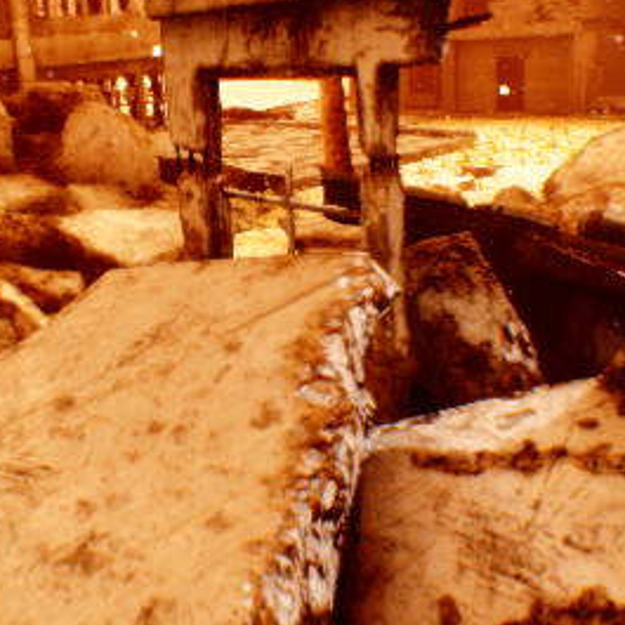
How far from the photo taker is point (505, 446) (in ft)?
10.7

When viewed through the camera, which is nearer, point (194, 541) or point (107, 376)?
point (194, 541)

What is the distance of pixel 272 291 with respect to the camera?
11.5ft

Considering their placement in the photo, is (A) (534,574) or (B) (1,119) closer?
(A) (534,574)

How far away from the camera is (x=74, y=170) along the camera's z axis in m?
12.3

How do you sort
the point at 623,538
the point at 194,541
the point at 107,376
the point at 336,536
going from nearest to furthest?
the point at 194,541, the point at 336,536, the point at 623,538, the point at 107,376

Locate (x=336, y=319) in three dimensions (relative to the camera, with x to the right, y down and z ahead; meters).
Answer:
(0.07, 0.01, 3.24)

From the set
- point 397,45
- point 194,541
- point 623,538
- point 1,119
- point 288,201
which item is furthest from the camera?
point 1,119

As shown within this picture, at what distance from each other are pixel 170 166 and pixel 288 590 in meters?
12.5

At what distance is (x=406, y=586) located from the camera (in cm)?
309

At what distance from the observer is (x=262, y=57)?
14.2 feet

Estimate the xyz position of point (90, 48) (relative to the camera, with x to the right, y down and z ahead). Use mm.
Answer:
(-5439, -6479, 17190)

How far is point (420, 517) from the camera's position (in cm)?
323

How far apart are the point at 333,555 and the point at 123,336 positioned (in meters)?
1.37

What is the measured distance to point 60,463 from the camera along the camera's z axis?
9.43 feet

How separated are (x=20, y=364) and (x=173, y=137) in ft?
7.31

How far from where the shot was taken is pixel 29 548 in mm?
2560

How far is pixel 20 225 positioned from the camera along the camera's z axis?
9769 mm

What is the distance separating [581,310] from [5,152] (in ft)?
30.3

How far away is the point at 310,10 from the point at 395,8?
1.91 feet

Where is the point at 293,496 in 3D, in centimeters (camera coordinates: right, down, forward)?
(-8, 57, 253)

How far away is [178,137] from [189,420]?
2.75m

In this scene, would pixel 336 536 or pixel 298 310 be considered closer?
pixel 336 536
